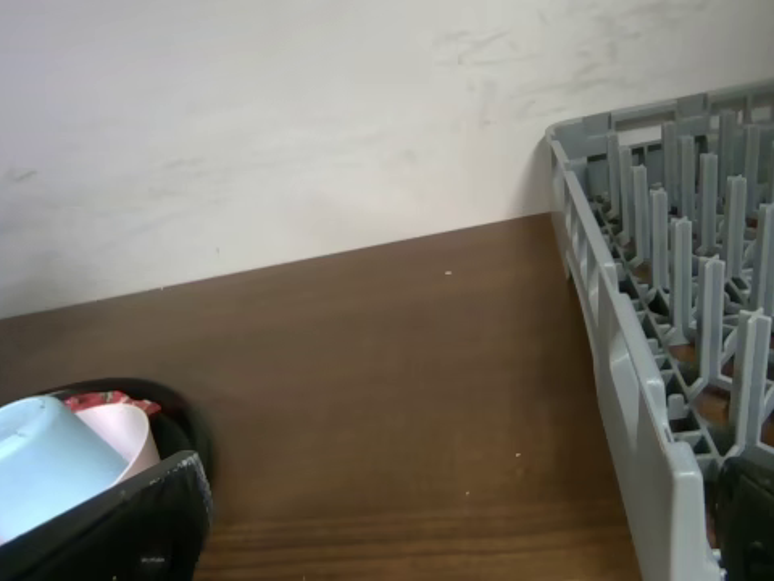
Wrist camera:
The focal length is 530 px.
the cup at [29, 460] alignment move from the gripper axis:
left 23.7 cm / down 13.6 cm
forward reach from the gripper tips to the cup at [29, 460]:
14.9 cm
